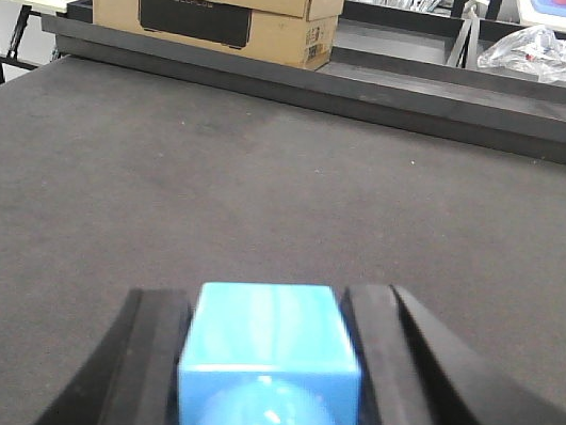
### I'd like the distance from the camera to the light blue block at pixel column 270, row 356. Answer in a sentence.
In this image, the depth of the light blue block at pixel column 270, row 356 is roughly 8.9 cm.

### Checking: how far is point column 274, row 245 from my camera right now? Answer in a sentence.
The camera sees point column 274, row 245 at a depth of 68.7 cm.

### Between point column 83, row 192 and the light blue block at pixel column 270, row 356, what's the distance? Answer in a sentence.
The segment joining point column 83, row 192 and the light blue block at pixel column 270, row 356 has a length of 71.0 cm.

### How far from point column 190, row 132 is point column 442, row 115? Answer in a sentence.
The direct distance between point column 442, row 115 and point column 190, row 132 works out to 45.5 cm.

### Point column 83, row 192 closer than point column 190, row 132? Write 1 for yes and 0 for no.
1

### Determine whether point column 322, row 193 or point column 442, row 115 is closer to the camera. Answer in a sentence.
In this photo, of point column 322, row 193 and point column 442, row 115, the one closer to the camera is point column 322, row 193.

